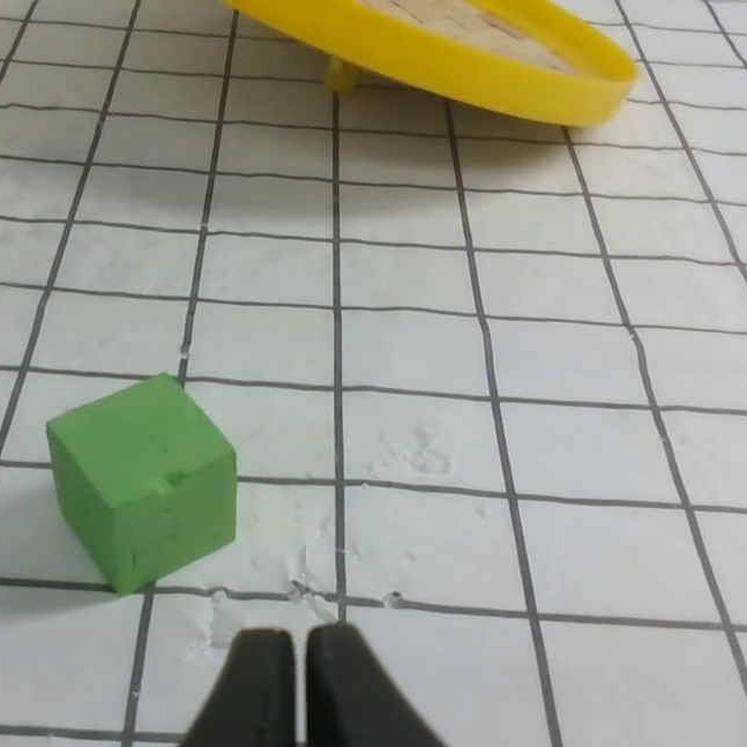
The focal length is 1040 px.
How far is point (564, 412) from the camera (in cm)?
31.6
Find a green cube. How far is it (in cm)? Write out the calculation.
Pixel: (142, 452)
Edges: (106, 397), (188, 563)
Size in pixels = sqrt((188 - 106)**2 + (563 - 397)**2) = 185 px
Real size ~ 4.6 cm
Depth = focal length * real size / size in pixels = 1040 * 4.6 / 185 = 25.9 cm
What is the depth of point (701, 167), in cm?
42.6
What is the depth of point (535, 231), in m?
0.387
